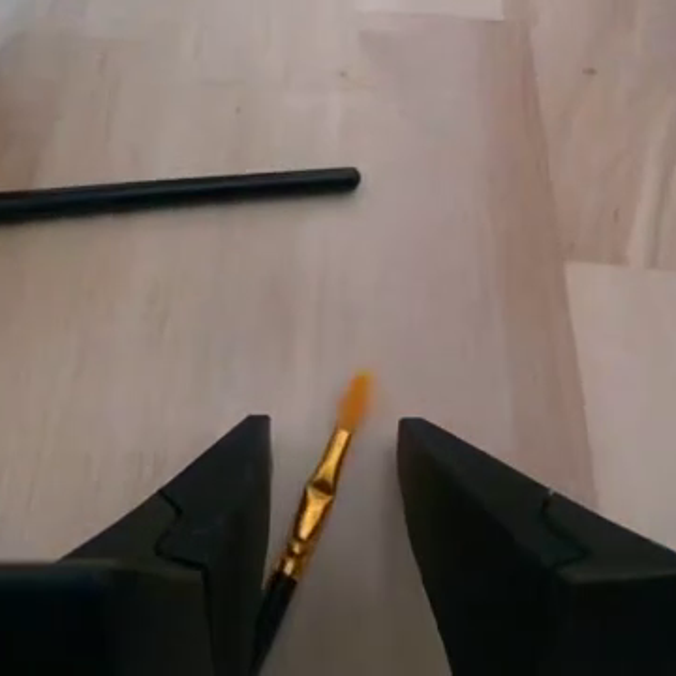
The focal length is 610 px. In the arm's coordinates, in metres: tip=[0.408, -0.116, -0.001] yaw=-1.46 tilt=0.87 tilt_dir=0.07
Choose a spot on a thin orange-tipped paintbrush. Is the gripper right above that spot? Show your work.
Thin orange-tipped paintbrush: pixel (320, 483)
Spot straight below the gripper: (334, 456)
Error right in the image ≈ -0.004 m
Error up in the image ≈ -0.005 m
Image right, in the arm's axes = (cos(yaw), sin(yaw)) = (cos(-1.46), sin(-1.46)) = (0.111, -0.994)
Image up, in the arm's axes = (-sin(yaw), cos(yaw)) = (0.994, 0.111)
Move = error right · image right + error up · image up = -0.004 · (0.111, -0.994) + (-0.005) · (0.994, 0.111) = (-0.005, 0.003) m
New position = tip + move = (0.408, -0.116) + (-0.005, 0.003) = (0.403, -0.113) m
Length of the move = √((-0.005)² + 0.003²) = 0.006 m
Lined up (within 0.02 m)? 0.006 < 0.02, so yes
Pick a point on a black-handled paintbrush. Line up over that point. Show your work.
Black-handled paintbrush: pixel (107, 194)
Spot straight below the gripper: (334, 456)
Error right in the image ≈ -0.049 m
Error up in the image ≈ 0.059 m
Image right, in the arm's axes = (cos(yaw), sin(yaw)) = (cos(-1.46), sin(-1.46)) = (0.111, -0.994)
Image up, in the arm's axes = (-sin(yaw), cos(yaw)) = (0.994, 0.111)
Move = error right · image right + error up · image up = -0.049 · (0.111, -0.994) + 0.059 · (0.994, 0.111) = (0.053, 0.055) m
New position = tip + move = (0.408, -0.116) + (0.053, 0.055) = (0.461, -0.061) m
Length of the move = √(0.053² + 0.055²) = 0.076 m
Lined up to begin with (within 0.02 m)? 0.076 ≥ 0.02, so no
